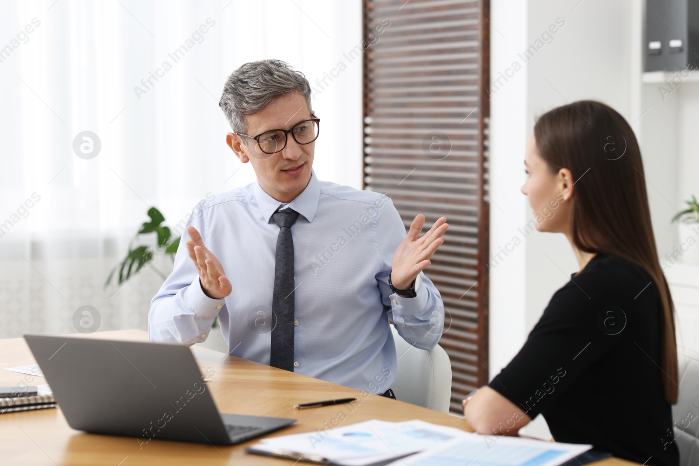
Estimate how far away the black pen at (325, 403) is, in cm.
294.0
